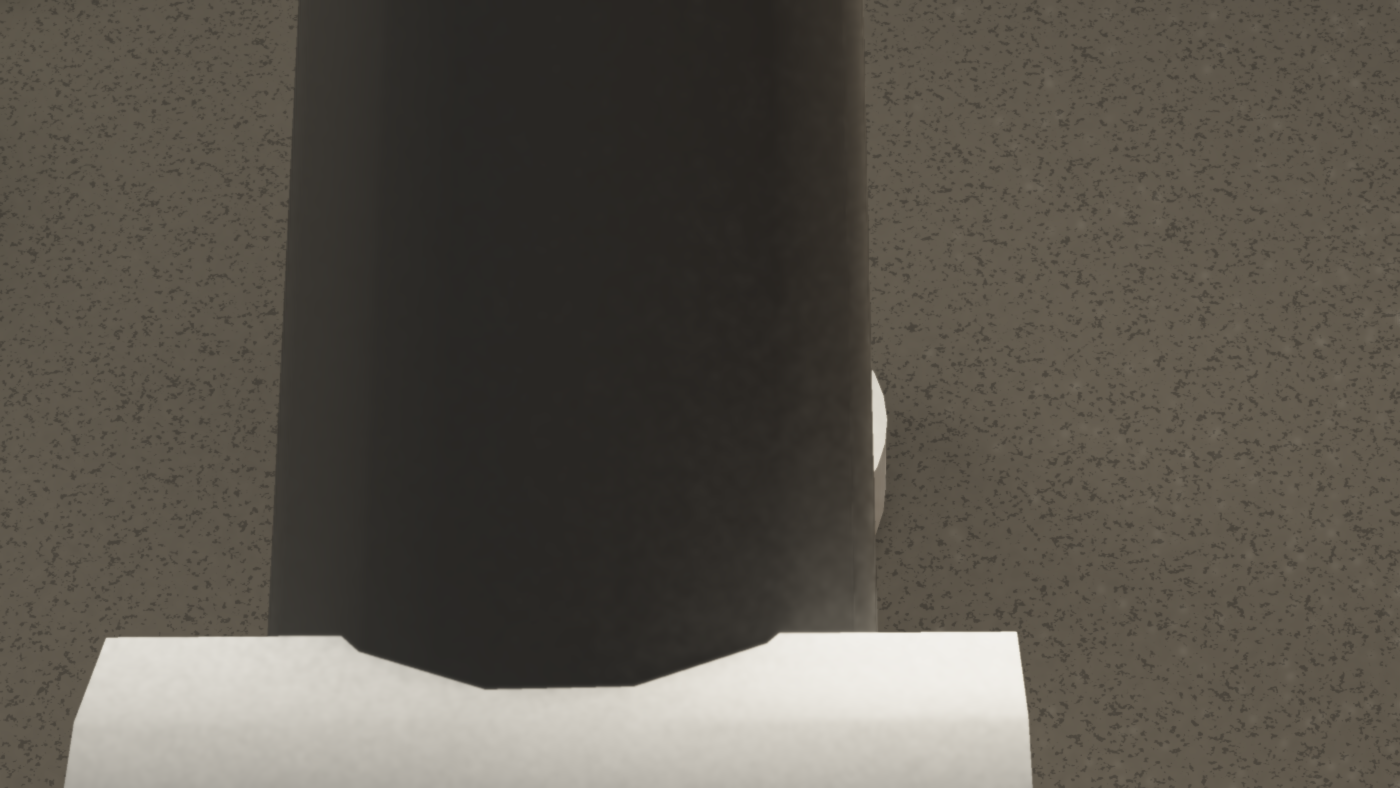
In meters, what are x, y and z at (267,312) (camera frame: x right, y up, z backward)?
(-0.121, 0.023, -1.059)

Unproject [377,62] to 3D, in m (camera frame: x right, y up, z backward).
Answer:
(-0.029, 0.030, -0.344)

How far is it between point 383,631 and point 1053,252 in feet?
2.498

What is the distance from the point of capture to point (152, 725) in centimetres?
30.7

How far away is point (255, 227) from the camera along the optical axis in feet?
3.547

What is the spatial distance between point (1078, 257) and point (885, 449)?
0.364 feet

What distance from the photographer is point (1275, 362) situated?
1.037 m

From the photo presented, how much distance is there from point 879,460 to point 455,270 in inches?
25.60

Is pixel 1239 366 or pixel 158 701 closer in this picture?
pixel 158 701

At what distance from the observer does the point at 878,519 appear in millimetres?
994

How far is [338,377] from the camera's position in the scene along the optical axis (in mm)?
334

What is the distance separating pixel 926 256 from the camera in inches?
42.02

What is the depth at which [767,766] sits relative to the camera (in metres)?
0.303

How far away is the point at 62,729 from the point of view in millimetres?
963

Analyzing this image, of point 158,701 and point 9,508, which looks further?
point 9,508

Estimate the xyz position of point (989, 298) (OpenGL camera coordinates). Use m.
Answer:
(0.081, 0.027, -1.056)

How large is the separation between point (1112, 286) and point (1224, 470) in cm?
7.3

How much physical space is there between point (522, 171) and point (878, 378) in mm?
707

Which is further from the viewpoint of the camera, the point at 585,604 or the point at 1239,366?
the point at 1239,366

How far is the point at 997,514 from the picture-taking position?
1003 millimetres

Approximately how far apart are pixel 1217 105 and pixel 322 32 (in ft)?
2.547
